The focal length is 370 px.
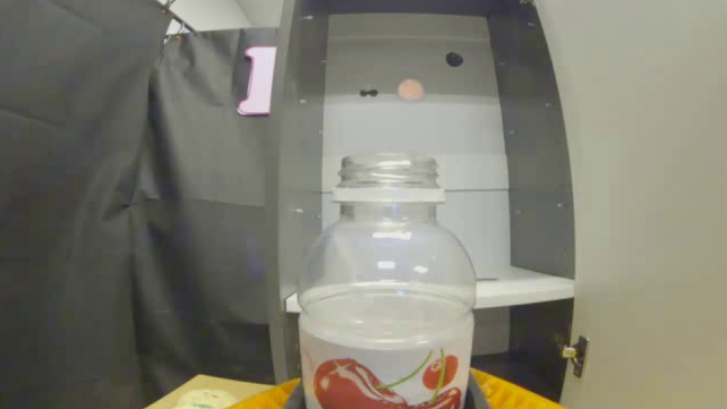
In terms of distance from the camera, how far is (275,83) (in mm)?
394

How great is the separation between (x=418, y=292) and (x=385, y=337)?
0.060 ft

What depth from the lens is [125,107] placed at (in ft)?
3.316

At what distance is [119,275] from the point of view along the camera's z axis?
0.906 m

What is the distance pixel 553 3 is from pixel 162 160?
3.788 feet

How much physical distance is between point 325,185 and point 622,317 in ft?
1.797

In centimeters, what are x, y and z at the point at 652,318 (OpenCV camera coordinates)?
(25.7, 12.1, 23.1)

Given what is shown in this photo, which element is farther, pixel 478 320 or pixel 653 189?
pixel 478 320

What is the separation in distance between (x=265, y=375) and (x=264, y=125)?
930 millimetres

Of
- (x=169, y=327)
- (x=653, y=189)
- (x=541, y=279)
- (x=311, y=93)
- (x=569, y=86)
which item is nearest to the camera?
(x=653, y=189)

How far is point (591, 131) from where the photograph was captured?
1.146 ft

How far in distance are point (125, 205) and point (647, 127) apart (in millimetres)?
1272

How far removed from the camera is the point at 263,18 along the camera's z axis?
116.35 inches

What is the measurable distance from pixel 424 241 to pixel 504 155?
63.4cm

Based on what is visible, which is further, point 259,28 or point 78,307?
point 259,28

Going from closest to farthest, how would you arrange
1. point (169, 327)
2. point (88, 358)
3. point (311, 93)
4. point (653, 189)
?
point (653, 189)
point (311, 93)
point (88, 358)
point (169, 327)

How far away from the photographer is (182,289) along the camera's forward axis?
3.163 feet

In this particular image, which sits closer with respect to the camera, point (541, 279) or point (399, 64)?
point (541, 279)

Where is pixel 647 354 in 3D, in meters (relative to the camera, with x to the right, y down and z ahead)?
(0.253, 0.159, 0.224)

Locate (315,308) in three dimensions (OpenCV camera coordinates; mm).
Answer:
(-16, 39, 113)

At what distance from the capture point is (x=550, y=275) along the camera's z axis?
1.557 ft

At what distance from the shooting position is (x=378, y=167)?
11.7 cm

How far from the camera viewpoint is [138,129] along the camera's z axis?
1.084 metres
